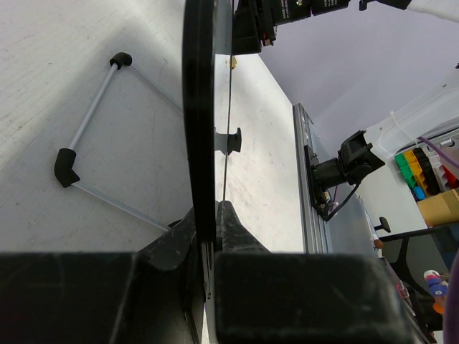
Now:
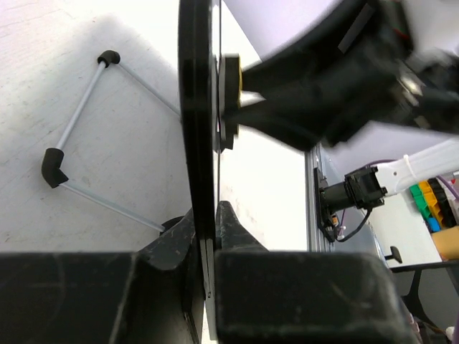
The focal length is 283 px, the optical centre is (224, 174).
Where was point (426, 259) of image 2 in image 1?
[412, 227]
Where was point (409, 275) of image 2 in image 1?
[397, 243]
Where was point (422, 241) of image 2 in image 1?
[409, 210]
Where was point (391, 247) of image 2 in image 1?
[380, 218]
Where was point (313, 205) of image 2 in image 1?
[306, 183]
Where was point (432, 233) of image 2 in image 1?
[417, 202]
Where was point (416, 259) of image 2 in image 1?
[403, 228]
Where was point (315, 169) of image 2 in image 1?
[306, 147]
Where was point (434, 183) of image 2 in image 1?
[419, 153]
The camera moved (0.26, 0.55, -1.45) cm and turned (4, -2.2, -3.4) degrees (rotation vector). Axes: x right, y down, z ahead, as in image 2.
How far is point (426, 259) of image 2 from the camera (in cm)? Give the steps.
In image 1: (412, 227)
Lens distortion: small
Corrected for the turn = (412, 227) rotated by (-4, 2.2, 3.4) degrees = (427, 261)
Parallax in y = 261 - 259 = 2 px, too small to triangulate
Estimated depth ~ 245.7 cm
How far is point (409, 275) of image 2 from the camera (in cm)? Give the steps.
In image 1: (397, 243)
Lens distortion: small
Corrected for the turn = (397, 243) rotated by (-4, 2.2, 3.4) degrees = (411, 277)
Parallax in x = 411 - 409 = 2 px, too small to triangulate
Estimated depth ~ 173.8 cm
